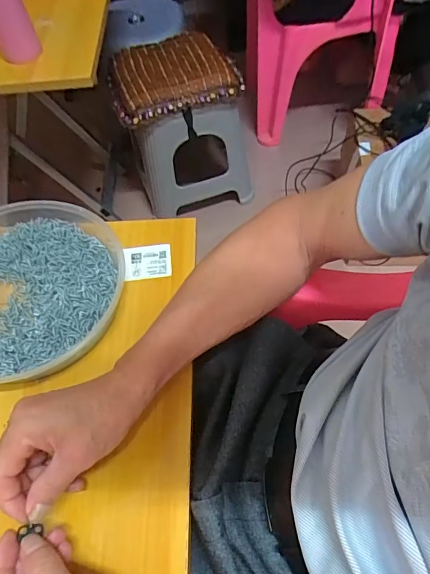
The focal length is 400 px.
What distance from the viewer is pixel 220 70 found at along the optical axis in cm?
105.8

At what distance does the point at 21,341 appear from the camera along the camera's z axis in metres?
0.411

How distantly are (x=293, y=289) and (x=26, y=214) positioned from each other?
1.071ft

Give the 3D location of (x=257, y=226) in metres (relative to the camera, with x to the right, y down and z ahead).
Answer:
(0.043, -0.051, 0.393)

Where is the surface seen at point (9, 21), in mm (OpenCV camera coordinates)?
(-316, -394, 732)

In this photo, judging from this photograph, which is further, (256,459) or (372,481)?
(256,459)

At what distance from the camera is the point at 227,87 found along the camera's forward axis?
3.417 ft

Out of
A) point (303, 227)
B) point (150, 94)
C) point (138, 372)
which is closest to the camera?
point (138, 372)

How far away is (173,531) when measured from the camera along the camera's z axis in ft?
0.987

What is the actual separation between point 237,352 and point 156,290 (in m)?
0.134

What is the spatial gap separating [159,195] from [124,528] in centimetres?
95.9

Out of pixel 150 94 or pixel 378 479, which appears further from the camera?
pixel 150 94

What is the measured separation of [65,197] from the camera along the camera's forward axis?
152.4 cm

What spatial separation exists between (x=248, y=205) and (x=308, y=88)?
43.1cm

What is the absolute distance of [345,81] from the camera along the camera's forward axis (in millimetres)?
1438

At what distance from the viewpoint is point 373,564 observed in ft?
0.800

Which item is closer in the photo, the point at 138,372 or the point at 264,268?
the point at 138,372

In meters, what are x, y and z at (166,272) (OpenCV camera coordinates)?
(-0.054, -0.009, 0.483)

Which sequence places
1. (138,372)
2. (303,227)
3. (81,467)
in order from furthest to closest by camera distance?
(303,227) → (138,372) → (81,467)

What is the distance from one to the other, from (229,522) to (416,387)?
0.214 meters

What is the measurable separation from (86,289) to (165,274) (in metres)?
0.090

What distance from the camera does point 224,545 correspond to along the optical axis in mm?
291

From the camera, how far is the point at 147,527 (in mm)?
304
